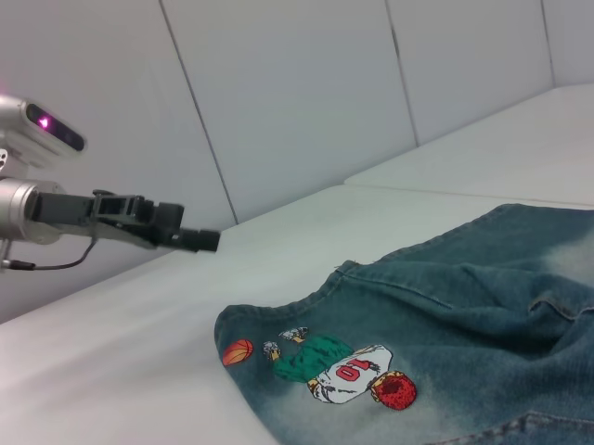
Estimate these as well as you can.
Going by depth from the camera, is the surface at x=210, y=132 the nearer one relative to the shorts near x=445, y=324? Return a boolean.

False

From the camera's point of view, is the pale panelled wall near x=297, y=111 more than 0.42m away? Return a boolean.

True

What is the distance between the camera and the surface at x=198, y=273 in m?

0.75

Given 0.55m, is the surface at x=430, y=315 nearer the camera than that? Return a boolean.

True

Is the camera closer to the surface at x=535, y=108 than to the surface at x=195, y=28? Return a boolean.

False

